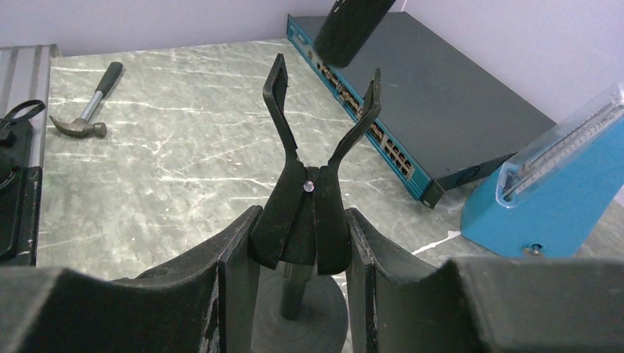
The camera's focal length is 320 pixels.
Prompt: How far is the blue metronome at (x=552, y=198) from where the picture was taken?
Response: About 310 millimeters.

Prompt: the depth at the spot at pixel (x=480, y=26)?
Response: About 601 millimeters.

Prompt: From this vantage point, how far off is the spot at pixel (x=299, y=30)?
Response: About 603 millimeters.

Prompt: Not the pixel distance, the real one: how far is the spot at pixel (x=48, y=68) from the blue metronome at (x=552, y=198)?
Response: About 691 millimeters.

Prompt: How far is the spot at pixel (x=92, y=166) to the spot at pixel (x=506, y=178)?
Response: About 486 millimeters.

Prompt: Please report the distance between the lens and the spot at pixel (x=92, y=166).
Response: About 375 millimeters.

